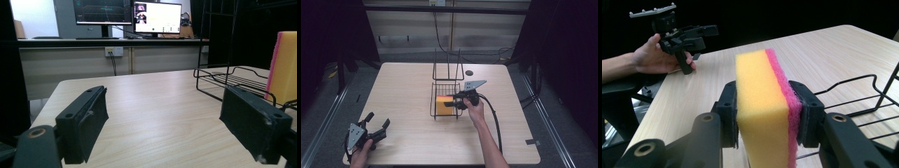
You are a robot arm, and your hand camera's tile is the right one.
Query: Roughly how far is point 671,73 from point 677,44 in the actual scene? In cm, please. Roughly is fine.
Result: About 15 centimeters, straight-line.
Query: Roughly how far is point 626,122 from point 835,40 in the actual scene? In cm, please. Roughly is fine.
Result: About 65 centimeters, straight-line.
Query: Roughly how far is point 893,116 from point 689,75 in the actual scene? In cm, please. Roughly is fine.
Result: About 41 centimeters, straight-line.
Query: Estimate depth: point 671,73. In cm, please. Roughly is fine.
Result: Somewhere near 42 centimeters.
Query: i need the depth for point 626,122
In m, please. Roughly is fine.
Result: Point 626,122 sits about 0.46 meters away.
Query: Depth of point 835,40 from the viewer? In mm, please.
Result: The camera is 422 millimeters from point 835,40.
